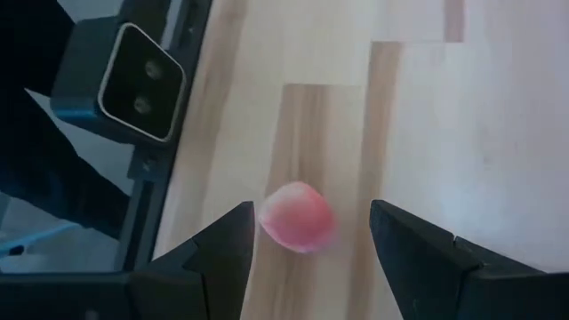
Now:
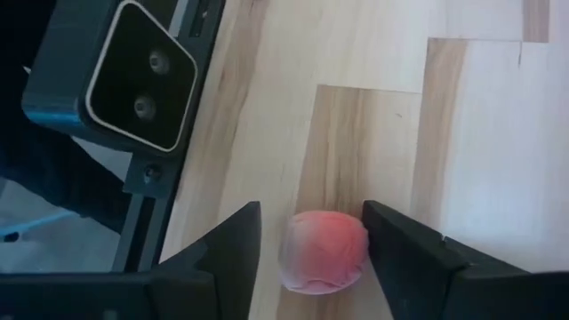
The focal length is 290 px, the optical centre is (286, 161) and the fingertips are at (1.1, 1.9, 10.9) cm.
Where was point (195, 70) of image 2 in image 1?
[182, 76]
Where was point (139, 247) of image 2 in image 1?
[138, 235]
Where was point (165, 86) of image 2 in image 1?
[158, 89]
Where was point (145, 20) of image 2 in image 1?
[142, 38]
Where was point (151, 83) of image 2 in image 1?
[147, 86]
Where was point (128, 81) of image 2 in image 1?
[129, 85]
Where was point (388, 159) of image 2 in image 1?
[341, 145]
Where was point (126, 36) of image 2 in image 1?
[128, 51]
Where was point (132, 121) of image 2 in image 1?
[134, 115]
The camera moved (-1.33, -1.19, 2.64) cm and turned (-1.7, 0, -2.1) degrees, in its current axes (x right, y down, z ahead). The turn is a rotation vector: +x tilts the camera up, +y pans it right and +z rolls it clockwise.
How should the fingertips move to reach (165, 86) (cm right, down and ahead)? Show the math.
In image 1: (158, 89)
Lens distortion: small
Corrected for the turn = (158, 89) rotated by (1.7, 0, 2.1) degrees = (160, 75)
Disparity in y = 75 - 86 = -11 px
Pixels from centre = 75 - 161 = -86 px
Depth = (focal length · move down - pixels from centre · move ahead) / disparity = (290 · (-1.19) - (-86) · 2.64) / (-11) = (-345.1 - (-227.04)) / (-11) = -118.06 / (-11) = 10.7 cm
Right of the camera = (x - centre x) · depth / focal length = (165 - 286) · 10.7 / 290 = -4.5 cm
Down from the camera = (y - centre y) · depth / focal length = (86 - 161) · 10.7 / 290 = -2.8 cm
From the fingertips = (right, down, depth) - fingertips = (-4.5, -2.8, 10.7) - (1.1, 1.9, 10.9) = (-5.6, -4.7, -0.2) cm
Between the fingers? no
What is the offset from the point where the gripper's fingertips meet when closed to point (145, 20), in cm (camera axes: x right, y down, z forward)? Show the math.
In image 1: (142, 38)
Lens distortion: small
Corrected for the turn = (142, 38) rotated by (1.7, 0, 2.1) degrees = (145, 22)
Disparity in y = 22 - 20 = 2 px, too small to triangulate
Estimated depth ≈ 9.9 cm
Right of the camera = (x - centre x) · depth / focal length = (145 - 286) · 9.9 / 290 = -4.8 cm
Down from the camera = (y - centre y) · depth / focal length = (20 - 161) · 9.9 / 290 = -4.8 cm
From the fingertips = (right, down, depth) - fingertips = (-4.8, -4.8, 9.9) - (1.1, 1.9, 10.9) = (-5.9, -6.7, -1.0) cm
Between the fingers? no
